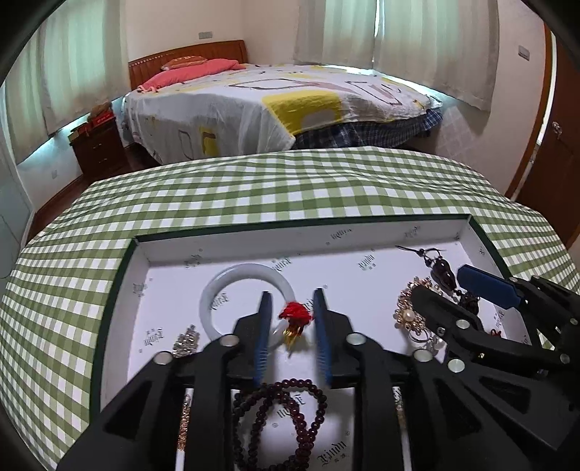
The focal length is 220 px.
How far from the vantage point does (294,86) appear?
486 millimetres

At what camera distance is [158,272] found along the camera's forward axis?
0.566 feet

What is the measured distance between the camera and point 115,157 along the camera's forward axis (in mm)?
1338

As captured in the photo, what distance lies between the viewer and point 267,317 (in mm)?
100

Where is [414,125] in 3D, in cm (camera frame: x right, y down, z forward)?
(62.6, -60.0, 90.2)

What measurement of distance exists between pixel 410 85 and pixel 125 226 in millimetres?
1718

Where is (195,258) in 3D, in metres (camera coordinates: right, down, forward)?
(-0.083, 0.014, 0.178)

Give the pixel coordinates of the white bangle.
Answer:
[223,282]

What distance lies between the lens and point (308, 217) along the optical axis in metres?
0.222

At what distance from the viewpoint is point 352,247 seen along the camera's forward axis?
7.48 inches

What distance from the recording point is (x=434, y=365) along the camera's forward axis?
0.185 feet

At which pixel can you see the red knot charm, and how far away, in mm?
(295, 316), 121 mm

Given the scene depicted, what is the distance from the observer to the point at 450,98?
98.0cm

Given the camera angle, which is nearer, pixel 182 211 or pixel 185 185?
pixel 182 211

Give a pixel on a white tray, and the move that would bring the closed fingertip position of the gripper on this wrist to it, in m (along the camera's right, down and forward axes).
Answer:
(290, 237), offset (-0.001, -0.038, 0.045)

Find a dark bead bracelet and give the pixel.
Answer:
(285, 416)

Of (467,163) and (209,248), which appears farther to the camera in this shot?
(467,163)

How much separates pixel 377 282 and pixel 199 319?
142 mm

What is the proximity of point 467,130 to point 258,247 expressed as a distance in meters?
1.683

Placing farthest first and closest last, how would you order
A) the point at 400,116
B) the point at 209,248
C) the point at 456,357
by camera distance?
1. the point at 400,116
2. the point at 209,248
3. the point at 456,357

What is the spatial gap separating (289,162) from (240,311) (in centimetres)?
25.0

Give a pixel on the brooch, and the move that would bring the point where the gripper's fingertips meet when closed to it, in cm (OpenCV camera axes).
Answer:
[409, 315], offset (8.9, 2.1, 1.5)
